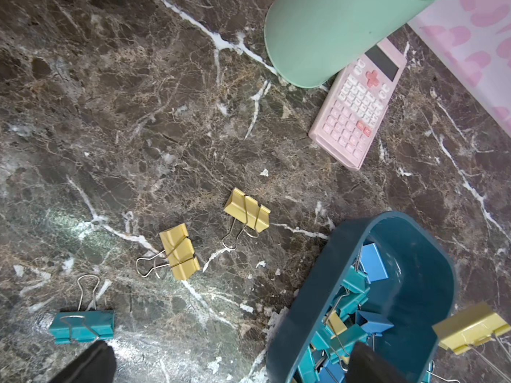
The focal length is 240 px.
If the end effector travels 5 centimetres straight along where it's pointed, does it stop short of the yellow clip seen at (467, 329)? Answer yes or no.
Yes
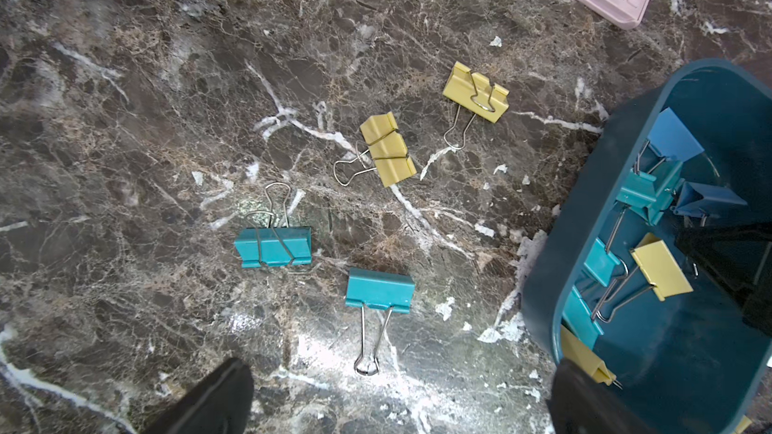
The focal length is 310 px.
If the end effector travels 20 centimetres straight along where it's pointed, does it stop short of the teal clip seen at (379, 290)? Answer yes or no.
No
